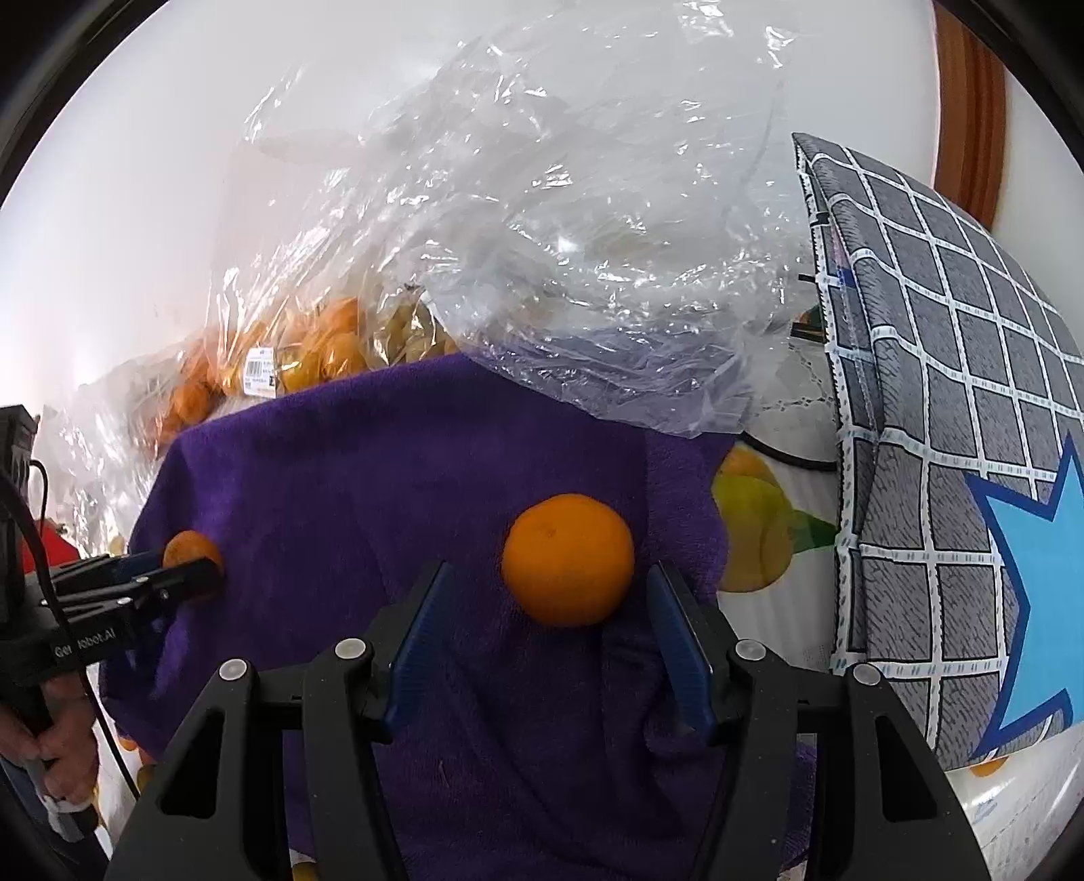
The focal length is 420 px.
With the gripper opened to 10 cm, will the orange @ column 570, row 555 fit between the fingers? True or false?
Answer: True
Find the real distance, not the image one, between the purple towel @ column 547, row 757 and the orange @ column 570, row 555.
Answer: Roughly 6.8 cm in a straight line.
